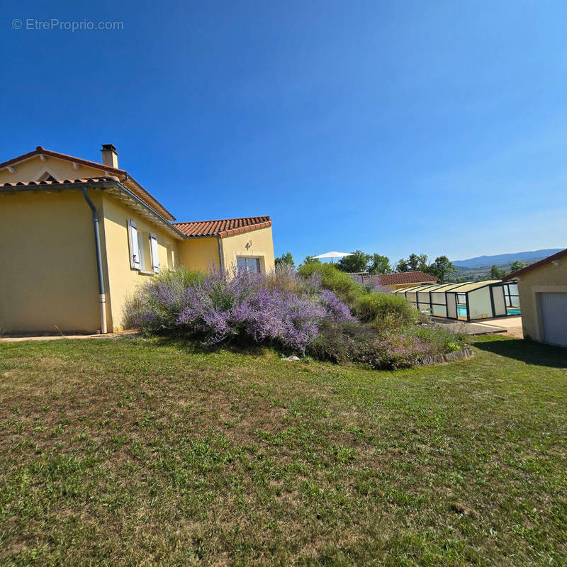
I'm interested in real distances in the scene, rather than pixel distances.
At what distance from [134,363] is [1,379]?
1477 mm

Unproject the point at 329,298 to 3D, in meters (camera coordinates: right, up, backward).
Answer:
(1.49, -0.47, -8.32)

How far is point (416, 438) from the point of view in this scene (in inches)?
114

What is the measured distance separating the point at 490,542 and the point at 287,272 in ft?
26.4

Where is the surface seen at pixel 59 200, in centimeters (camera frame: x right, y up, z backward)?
(-547, 203, -633)

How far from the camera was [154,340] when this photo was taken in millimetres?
5445

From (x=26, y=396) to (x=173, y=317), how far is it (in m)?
3.14

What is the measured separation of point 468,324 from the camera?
1570 cm

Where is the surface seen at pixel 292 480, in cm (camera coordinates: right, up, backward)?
(7, -165, -218)

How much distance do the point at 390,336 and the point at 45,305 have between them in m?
8.91

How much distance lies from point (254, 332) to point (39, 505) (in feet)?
13.2

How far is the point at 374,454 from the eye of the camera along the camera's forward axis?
2584 mm

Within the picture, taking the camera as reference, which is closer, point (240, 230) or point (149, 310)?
point (149, 310)

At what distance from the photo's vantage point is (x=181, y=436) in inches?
102

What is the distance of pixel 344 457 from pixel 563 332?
45.0 feet

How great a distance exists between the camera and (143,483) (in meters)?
2.02

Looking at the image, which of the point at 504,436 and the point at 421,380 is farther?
the point at 421,380

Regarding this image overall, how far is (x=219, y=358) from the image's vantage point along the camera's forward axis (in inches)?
189

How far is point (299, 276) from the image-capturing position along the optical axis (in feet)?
35.2

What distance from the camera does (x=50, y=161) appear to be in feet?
28.7

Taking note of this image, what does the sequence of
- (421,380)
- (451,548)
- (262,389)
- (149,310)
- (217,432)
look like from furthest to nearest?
1. (149,310)
2. (421,380)
3. (262,389)
4. (217,432)
5. (451,548)

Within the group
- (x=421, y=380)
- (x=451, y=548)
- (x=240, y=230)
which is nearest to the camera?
(x=451, y=548)

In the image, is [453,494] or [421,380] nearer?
[453,494]
